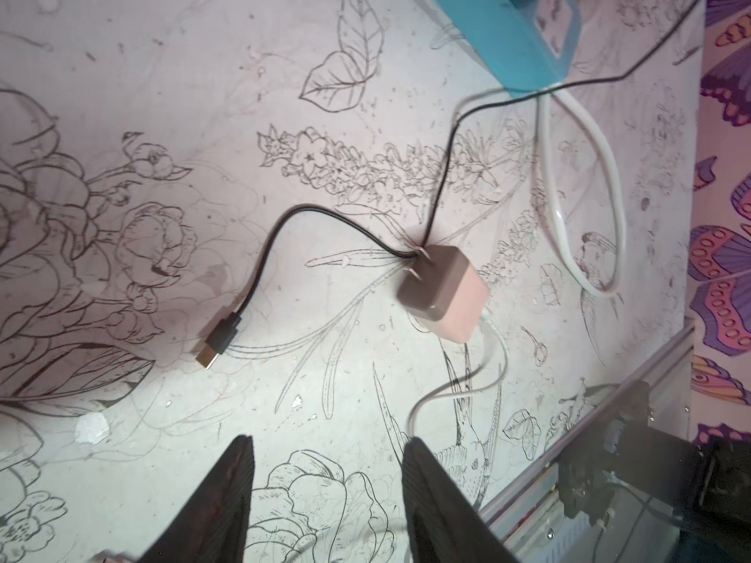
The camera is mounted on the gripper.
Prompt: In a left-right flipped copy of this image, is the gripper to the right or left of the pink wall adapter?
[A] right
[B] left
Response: A

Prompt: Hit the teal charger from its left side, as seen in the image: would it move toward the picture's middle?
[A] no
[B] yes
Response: A

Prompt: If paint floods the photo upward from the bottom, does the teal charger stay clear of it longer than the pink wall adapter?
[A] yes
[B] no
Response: A

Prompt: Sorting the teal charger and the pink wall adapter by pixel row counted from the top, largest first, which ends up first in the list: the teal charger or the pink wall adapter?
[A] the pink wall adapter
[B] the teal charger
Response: A

